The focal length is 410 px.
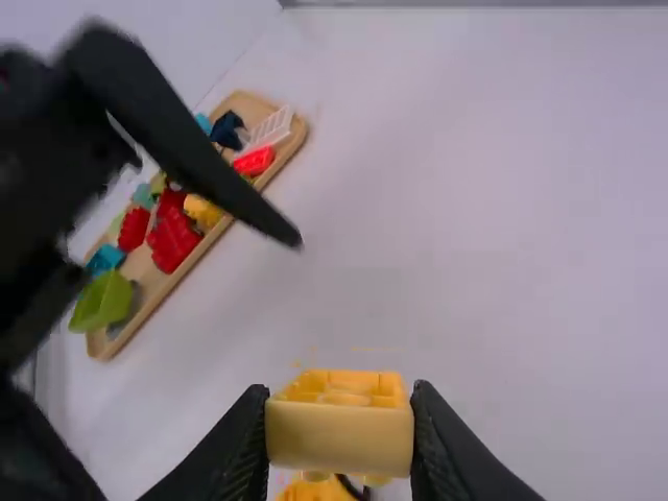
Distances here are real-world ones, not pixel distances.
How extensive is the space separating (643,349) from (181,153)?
0.223 metres

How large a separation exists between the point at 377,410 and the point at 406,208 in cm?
26.2

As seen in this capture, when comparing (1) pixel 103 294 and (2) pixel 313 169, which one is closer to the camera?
(2) pixel 313 169

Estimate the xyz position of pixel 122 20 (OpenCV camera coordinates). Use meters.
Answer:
(-0.337, -0.372, 0.641)

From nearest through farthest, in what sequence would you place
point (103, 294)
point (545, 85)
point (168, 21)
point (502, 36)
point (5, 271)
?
point (5, 271) → point (545, 85) → point (502, 36) → point (103, 294) → point (168, 21)

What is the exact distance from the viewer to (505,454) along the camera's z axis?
0.677 ft

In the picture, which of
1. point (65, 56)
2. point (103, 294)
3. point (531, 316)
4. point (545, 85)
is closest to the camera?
point (65, 56)

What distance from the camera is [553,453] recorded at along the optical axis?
19.6 cm

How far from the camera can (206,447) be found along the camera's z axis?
0.212 feet

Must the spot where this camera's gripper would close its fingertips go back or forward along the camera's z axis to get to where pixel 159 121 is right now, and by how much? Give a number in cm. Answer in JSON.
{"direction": "forward", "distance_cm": 2.5}

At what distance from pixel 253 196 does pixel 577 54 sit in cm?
31.6

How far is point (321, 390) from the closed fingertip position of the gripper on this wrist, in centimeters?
1.7

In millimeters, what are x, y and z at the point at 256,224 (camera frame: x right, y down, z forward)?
(-26, -10, 136)

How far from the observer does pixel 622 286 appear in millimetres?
215

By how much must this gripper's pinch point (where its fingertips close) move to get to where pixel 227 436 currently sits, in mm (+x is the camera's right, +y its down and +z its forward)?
(-19, -5, -27)

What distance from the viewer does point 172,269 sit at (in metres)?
0.469

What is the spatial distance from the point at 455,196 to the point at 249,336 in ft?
0.680

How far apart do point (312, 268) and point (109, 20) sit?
0.574 m

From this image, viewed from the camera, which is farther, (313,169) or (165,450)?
(313,169)

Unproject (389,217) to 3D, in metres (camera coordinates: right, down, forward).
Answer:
(0.045, -0.031, 0.337)

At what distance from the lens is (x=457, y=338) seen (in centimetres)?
25.2

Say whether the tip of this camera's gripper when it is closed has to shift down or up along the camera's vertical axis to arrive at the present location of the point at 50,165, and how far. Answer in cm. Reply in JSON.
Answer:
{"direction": "up", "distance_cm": 6.4}

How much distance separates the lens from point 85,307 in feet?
1.559

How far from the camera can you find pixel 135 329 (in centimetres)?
46.5

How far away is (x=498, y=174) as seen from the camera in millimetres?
297

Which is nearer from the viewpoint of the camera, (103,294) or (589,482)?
(589,482)

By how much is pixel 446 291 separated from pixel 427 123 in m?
0.174
